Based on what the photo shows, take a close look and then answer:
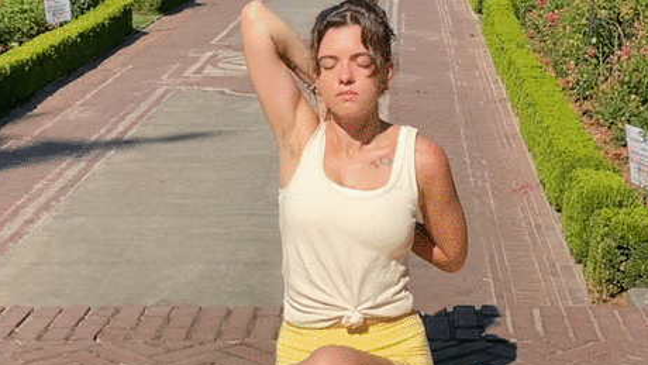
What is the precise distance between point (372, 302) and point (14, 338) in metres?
1.95

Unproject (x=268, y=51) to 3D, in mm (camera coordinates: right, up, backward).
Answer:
(-159, 376, -3989)

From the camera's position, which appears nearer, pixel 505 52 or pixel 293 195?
pixel 293 195

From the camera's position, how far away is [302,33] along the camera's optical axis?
60.3ft

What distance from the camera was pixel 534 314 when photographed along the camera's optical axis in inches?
216

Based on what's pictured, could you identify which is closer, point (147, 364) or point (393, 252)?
point (393, 252)

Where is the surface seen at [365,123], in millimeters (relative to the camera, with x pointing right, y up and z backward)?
(115, 164, -3838)

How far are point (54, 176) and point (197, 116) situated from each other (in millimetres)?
2704

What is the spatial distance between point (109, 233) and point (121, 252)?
0.50m

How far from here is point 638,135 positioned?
29.0 feet

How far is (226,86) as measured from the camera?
48.7 ft

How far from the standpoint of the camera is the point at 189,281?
25.9 feet

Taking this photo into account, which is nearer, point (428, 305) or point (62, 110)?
point (428, 305)

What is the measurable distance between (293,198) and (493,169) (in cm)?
727

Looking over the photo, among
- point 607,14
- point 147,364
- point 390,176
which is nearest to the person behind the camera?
point 390,176

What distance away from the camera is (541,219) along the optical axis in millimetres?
9429

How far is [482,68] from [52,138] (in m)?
5.91

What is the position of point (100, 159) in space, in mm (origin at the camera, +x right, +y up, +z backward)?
(-1797, 183, -11305)

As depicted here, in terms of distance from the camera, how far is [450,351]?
16.6 feet

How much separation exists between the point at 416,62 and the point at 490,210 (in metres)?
7.16

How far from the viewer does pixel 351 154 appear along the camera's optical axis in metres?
3.84

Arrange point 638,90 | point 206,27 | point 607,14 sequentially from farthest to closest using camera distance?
1. point 206,27
2. point 607,14
3. point 638,90

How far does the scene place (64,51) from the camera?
15.5 meters
